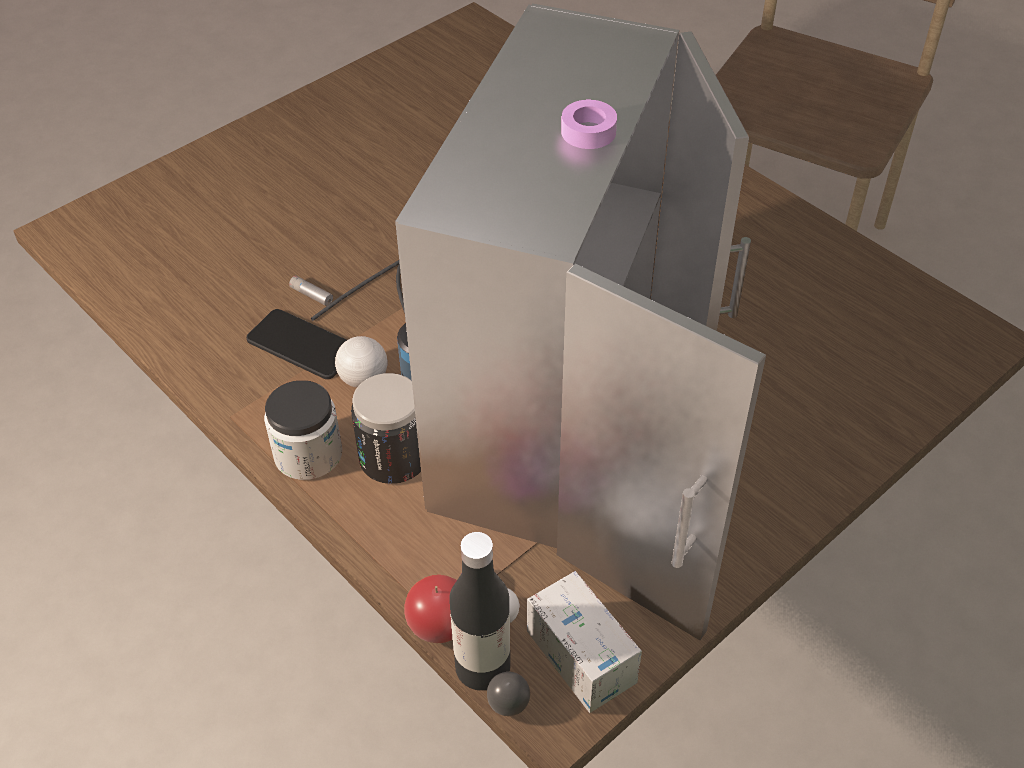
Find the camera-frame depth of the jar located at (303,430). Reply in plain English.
The jar located at (303,430) sits about 4.7 feet away.
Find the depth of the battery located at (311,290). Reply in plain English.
The battery located at (311,290) sits about 5.6 feet away.
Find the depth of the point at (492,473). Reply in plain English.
The point at (492,473) sits about 4.5 feet away.
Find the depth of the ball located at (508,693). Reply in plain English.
The ball located at (508,693) sits about 4.2 feet away.
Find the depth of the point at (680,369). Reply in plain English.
The point at (680,369) sits about 3.5 feet away.
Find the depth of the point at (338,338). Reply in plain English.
The point at (338,338) sits about 5.4 feet away.
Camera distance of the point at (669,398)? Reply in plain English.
It's about 3.6 feet away.
